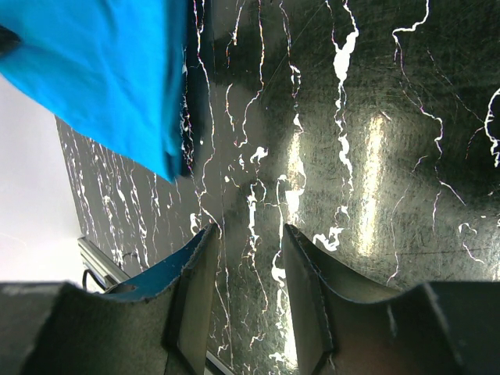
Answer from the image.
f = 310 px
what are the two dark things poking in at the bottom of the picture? the gripper's fingers
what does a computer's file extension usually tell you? it usually tells you what type of file it is and which programs can open it.
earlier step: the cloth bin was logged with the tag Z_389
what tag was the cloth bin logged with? Z_389
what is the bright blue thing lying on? the blue cloth is on the dark marble-patterned surface.
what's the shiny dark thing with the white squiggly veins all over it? it's a dark marble-look surface, like a tabletop or counter.
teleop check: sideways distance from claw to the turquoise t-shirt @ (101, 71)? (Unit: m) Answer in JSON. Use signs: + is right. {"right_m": -0.156}
